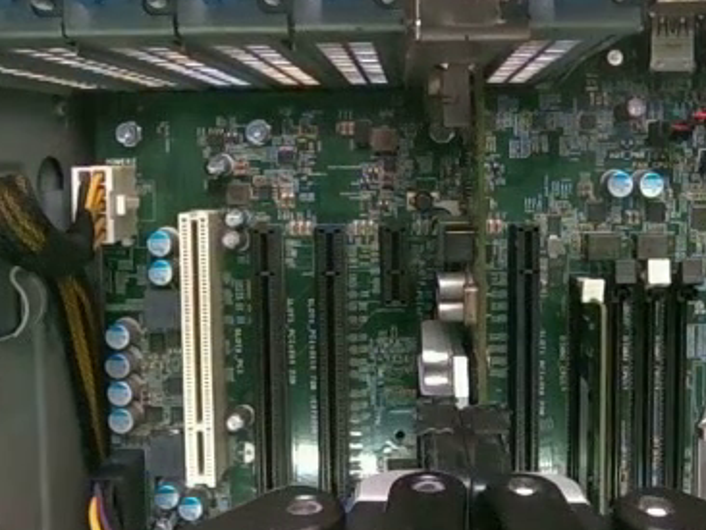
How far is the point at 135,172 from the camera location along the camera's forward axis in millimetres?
248

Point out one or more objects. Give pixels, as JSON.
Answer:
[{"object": "gpu", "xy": [446, 353]}]

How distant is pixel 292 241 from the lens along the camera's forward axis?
247 millimetres

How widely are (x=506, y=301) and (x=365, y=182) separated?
2.32 inches

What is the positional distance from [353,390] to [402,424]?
1.9 centimetres

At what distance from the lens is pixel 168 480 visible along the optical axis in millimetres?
257

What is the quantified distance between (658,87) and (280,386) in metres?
0.154

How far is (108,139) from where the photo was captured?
248 millimetres

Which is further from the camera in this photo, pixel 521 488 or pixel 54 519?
pixel 54 519

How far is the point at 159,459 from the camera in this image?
0.256 m

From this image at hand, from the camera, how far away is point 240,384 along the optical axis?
25.4 cm

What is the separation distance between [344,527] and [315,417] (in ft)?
0.490

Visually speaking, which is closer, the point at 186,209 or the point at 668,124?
the point at 668,124

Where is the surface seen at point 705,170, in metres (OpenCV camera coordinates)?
(0.111, -0.030, 0.230)

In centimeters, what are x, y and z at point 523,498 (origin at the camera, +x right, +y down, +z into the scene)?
(2.5, 3.3, 11.0)

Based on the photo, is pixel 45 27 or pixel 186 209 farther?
pixel 186 209

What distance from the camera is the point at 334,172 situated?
24.3 cm

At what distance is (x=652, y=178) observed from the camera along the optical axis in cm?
22.8
